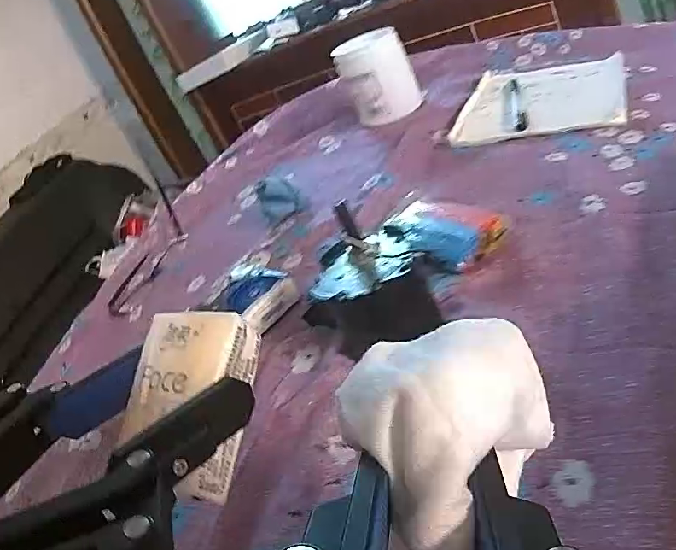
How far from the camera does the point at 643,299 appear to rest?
0.787 feet

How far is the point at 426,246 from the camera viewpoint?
13.54 inches

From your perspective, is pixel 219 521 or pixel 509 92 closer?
pixel 219 521

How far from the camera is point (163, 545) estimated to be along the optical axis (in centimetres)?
11.0

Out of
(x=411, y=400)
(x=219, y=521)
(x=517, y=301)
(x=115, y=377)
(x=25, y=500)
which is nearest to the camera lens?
(x=411, y=400)

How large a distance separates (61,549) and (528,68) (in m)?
0.66

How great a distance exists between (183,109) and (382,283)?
174.7 cm

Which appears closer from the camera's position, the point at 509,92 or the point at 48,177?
the point at 509,92

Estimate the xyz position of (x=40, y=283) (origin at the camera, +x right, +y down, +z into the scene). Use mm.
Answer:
(-861, 7, 1336)

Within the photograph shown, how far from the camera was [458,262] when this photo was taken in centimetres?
32.2

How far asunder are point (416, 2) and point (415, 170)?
2.948 feet

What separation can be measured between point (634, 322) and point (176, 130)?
183.9cm

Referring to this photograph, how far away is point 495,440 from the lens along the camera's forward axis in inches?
4.26

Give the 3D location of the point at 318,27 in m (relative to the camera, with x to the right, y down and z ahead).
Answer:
(-0.070, -0.658, 1.293)

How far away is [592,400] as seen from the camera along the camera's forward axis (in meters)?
0.21

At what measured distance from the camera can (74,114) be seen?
5.620 feet

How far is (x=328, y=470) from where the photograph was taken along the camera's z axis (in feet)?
0.82
